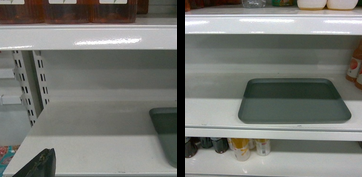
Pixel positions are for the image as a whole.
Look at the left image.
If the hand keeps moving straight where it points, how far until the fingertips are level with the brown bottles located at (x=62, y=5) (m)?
The brown bottles located at (x=62, y=5): 0.236 meters.
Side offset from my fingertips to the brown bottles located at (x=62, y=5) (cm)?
Something like 8.0 centimeters left.
